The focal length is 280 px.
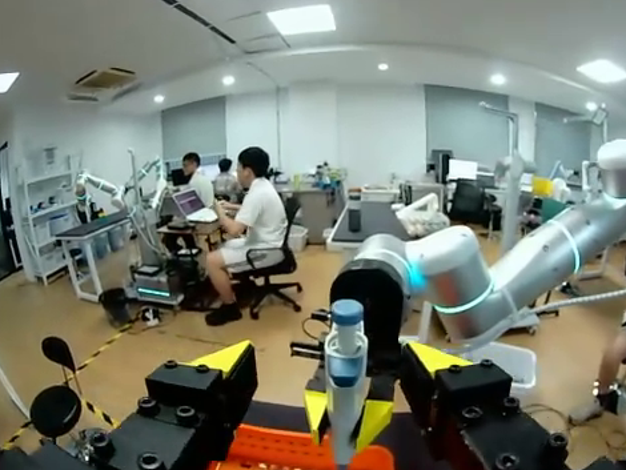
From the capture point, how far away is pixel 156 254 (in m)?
2.420

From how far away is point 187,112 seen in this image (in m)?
5.076

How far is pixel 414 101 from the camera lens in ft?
14.348

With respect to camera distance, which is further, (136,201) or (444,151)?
(444,151)

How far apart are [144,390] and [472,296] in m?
1.787

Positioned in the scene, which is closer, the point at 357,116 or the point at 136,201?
the point at 136,201

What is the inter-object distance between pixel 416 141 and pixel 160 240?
4.265 meters

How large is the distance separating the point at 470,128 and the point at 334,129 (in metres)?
2.527

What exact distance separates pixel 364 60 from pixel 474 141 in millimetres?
2640

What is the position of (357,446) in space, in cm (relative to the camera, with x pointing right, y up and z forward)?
(2.9, -14.8, 15.6)

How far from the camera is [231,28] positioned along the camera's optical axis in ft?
7.371

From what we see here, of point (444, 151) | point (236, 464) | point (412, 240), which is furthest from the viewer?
point (444, 151)

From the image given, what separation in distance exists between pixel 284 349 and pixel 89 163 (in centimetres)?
452.0

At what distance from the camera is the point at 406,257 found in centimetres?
39.3

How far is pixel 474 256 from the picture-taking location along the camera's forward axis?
0.334 m

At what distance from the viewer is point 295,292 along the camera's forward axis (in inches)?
101.09

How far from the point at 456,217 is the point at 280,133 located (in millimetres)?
3384

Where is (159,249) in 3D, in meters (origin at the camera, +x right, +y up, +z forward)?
(-1.513, -0.138, 2.487)

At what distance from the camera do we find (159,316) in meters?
2.078

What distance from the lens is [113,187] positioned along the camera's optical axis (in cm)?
200.1

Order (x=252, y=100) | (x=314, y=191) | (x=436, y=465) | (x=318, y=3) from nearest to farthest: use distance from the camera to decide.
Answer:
1. (x=436, y=465)
2. (x=318, y=3)
3. (x=314, y=191)
4. (x=252, y=100)

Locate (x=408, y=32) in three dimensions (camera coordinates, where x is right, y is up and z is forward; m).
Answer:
(1.027, 2.271, 2.429)

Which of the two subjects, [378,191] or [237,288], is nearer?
[237,288]
